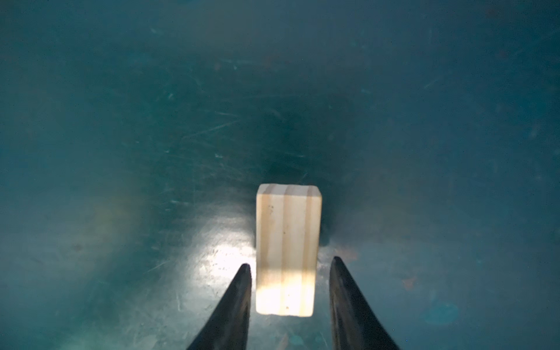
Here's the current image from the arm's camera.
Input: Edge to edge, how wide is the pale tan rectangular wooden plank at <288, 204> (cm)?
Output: I'd put it at 2.8 centimetres.
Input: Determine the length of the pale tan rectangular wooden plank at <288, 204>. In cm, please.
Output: close to 6.1 centimetres
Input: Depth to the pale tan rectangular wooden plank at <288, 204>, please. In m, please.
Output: The camera is 0.086 metres from the pale tan rectangular wooden plank at <288, 204>.
